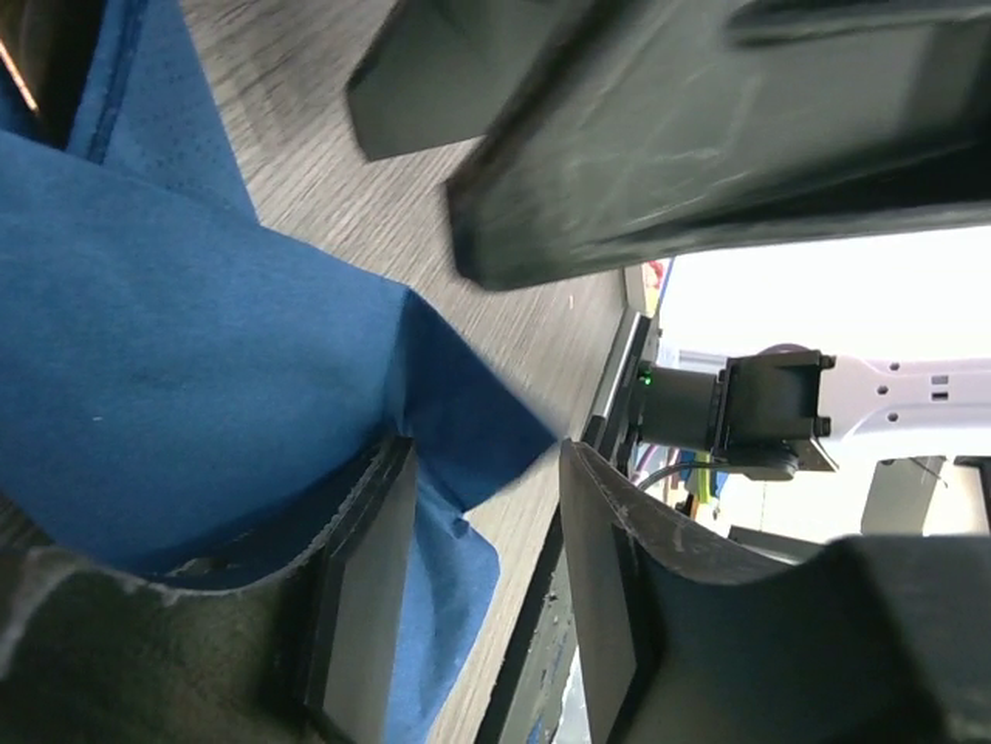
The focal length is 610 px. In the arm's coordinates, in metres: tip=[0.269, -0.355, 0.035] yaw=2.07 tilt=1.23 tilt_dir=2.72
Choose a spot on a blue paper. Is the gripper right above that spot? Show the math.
Blue paper: pixel (188, 343)
Going straight down, the gripper lands at: (483, 449)
Error right in the picture ≈ -0.064 m
Error up in the picture ≈ 0.037 m
Picture right, in the arm's axes = (cos(yaw), sin(yaw)) = (cos(2.07), sin(2.07)) = (-0.479, 0.878)
Picture up, in the arm's axes = (-sin(yaw), cos(yaw)) = (-0.878, -0.479)
Move = error right × picture right + error up × picture up = -0.064 × (-0.479, 0.878) + 0.037 × (-0.878, -0.479) = (-0.002, -0.074) m
Target = tip + move = (0.269, -0.355) + (-0.002, -0.074) = (0.267, -0.429) m
Length of the move = √((-0.002)² + (-0.074)²) = 0.074 m
Lined up (within 0.02 m)? 0.074 ≥ 0.02, so no
